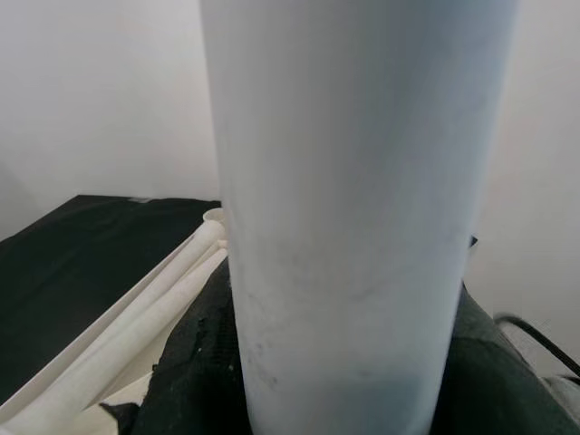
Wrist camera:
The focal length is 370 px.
**Question:** How do the spot at pixel column 22, row 240 and the spot at pixel column 371, row 275 compare, which is closer to the camera?
**Answer:** the spot at pixel column 371, row 275

**Question:** How far are the tube located at column 353, row 226 and the spot at pixel column 146, row 205 from each other?
**Answer:** 89.6cm

**Question:** What distance separates the tube located at column 353, row 226 from the camera?
**Answer:** 5.3cm

**Question:** Estimate how far from the lens the spot at pixel column 369, row 314 is.
**Answer:** 5.8cm

**Question:** Straight-line distance, the spot at pixel column 22, row 240 to the spot at pixel column 212, row 323?
**Answer:** 93.1cm

